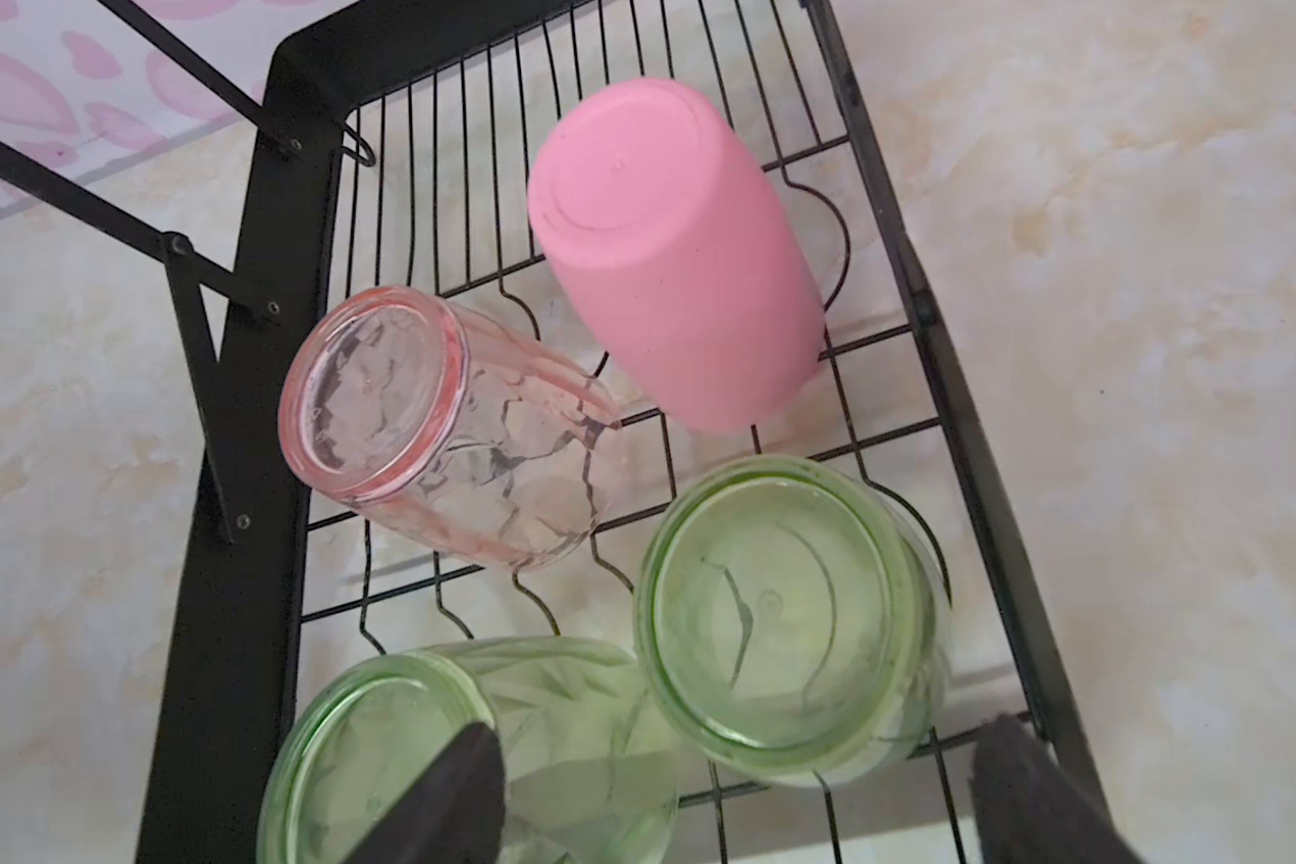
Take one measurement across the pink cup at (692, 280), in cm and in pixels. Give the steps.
True size ≈ 11.6 cm
Endpoints: (584, 100), (772, 412)
Size in pixels = √((772 − 584)² + (412 − 100)²) = 364 px
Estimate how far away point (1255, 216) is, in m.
0.257
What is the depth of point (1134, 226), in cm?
26.9
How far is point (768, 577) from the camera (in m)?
0.151
